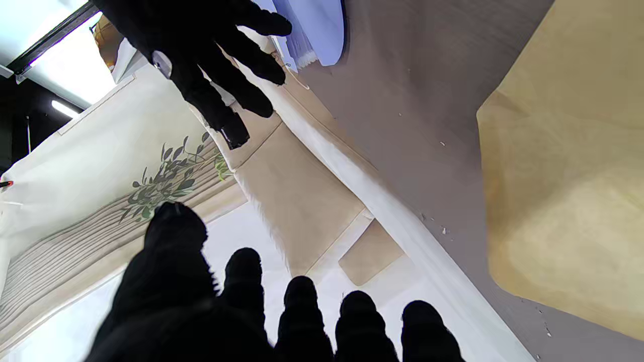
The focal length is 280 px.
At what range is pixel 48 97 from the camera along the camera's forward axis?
3.156 metres

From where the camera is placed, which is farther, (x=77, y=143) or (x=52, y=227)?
(x=77, y=143)

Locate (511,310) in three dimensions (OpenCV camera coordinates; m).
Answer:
(0.269, 0.168, 0.367)

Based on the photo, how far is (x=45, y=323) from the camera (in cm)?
68.2

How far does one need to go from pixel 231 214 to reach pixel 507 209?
628mm

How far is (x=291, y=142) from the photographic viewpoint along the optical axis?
31.17 inches

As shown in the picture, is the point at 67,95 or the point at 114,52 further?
the point at 67,95

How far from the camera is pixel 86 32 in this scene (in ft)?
8.788

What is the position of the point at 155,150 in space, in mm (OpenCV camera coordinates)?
(-547, -127, 956)

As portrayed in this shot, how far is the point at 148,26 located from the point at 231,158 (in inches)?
25.38

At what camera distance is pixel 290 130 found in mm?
826

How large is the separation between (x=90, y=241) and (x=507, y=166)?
100.5 centimetres

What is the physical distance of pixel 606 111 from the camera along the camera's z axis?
0.376ft

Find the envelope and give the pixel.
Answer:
(568, 170)

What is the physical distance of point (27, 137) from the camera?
2974 mm

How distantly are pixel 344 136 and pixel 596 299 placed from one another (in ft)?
1.973

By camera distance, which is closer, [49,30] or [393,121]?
[393,121]

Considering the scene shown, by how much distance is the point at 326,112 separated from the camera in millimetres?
766
